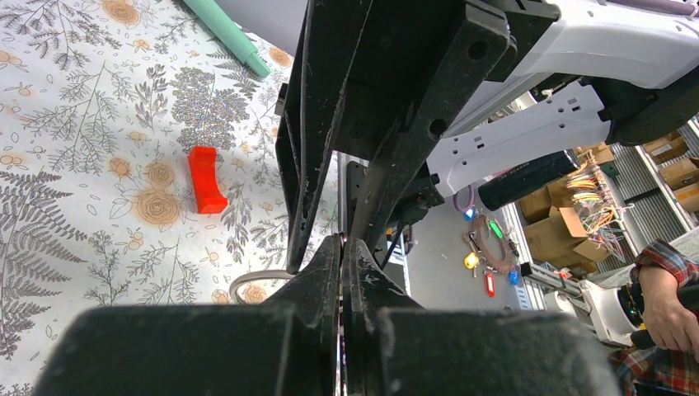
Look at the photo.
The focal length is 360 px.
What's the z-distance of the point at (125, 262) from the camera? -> I'd say 32.9 cm.
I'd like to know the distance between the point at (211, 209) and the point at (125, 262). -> About 9.9 cm.
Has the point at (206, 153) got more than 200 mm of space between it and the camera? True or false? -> True.
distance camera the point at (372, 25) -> I'd estimate 14.0 cm.
